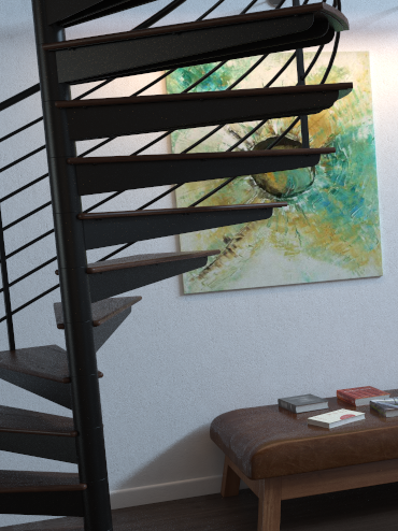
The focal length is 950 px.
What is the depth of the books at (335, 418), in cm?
449.2
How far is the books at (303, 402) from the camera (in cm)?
486.4
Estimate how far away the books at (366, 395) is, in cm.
494.1
